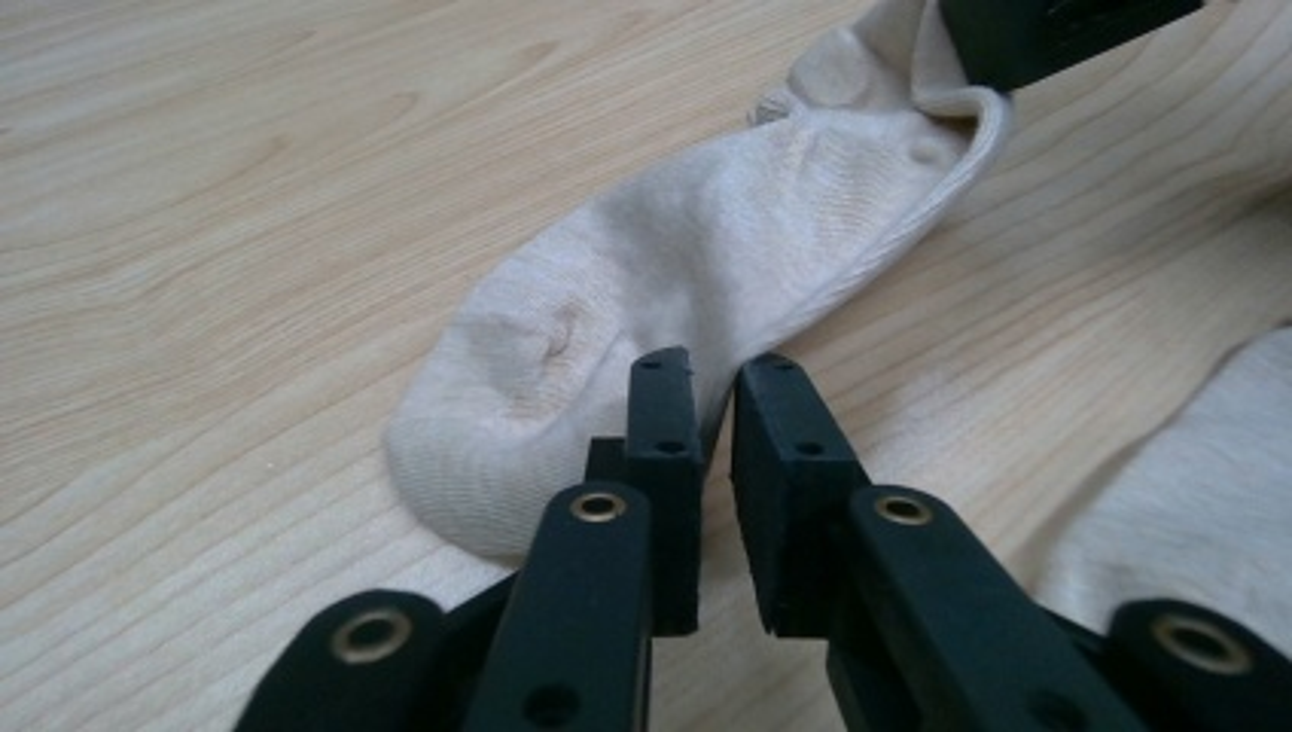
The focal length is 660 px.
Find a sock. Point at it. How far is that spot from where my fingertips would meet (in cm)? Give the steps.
Where the fingertips would meet: pixel (702, 410), depth ≈ 11.4 cm
Sock: pixel (717, 242), depth ≈ 11.1 cm
Ahead = object depth − fingertip depth = 11.1 − 11.4 = -0.3 cm
Right of the fingertips ≈ 0.2 cm
Down from the fingertips ≈ -2.8 cm
Distance = √(ahead² + right² + down²) = √((-0.3)² + 0.2² + (-2.8)²) = 2.8 cm
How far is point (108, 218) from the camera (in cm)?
18.4
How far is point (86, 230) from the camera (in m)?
0.18
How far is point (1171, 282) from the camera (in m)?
0.15
